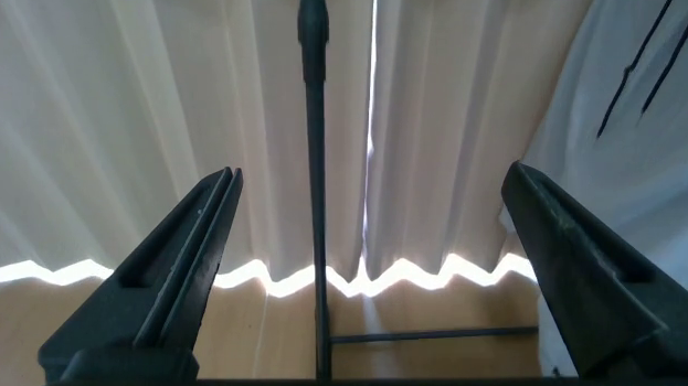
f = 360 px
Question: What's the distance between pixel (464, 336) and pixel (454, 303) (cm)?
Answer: 10.4

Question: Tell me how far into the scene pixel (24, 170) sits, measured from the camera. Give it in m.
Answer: 0.878

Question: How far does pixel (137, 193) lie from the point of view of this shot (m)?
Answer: 0.919

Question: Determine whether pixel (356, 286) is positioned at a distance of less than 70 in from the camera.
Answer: Yes

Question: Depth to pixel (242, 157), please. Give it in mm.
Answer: 866

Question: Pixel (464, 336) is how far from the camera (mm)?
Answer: 987

